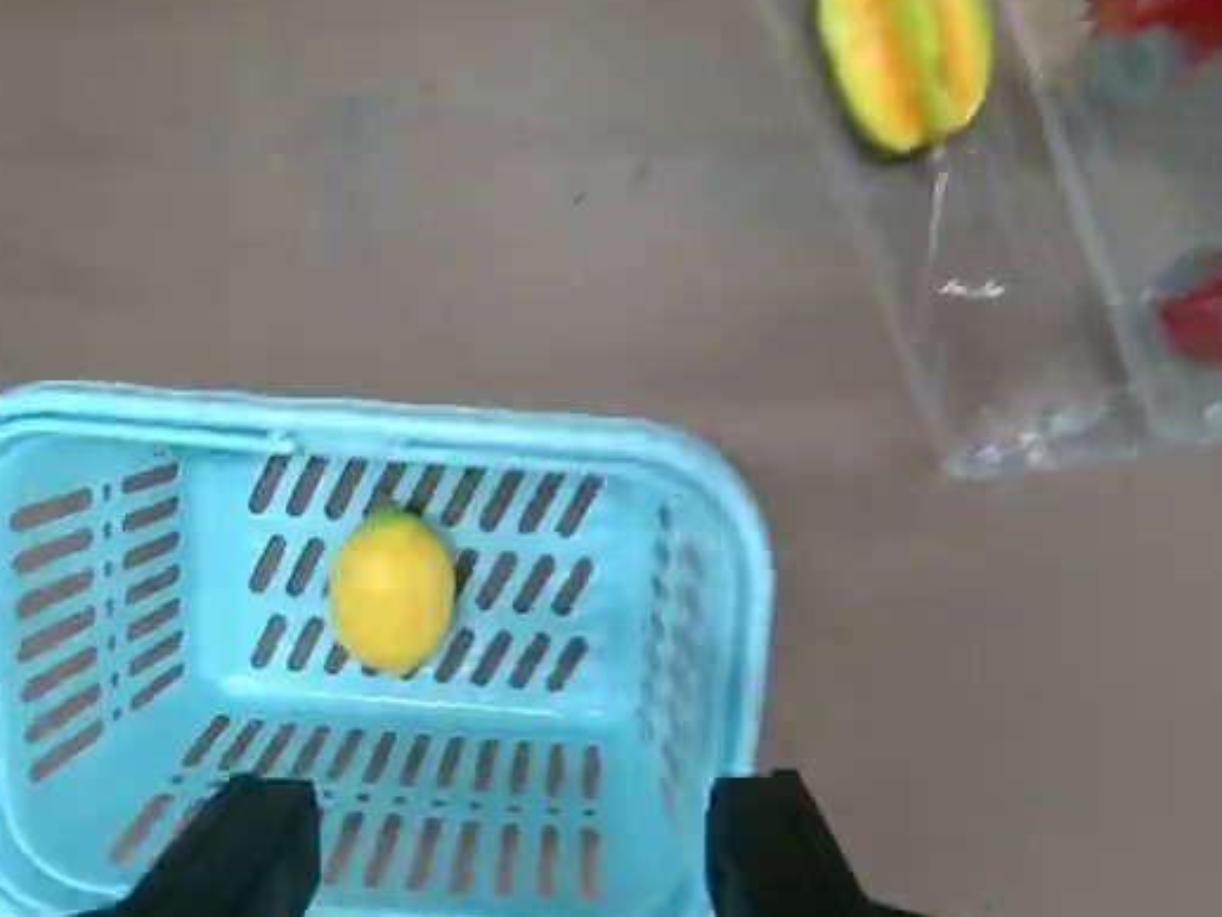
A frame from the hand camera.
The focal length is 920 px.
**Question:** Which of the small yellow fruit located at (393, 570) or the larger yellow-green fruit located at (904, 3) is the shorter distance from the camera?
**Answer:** The larger yellow-green fruit.

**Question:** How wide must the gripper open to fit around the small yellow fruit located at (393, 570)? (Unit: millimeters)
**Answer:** 65mm.

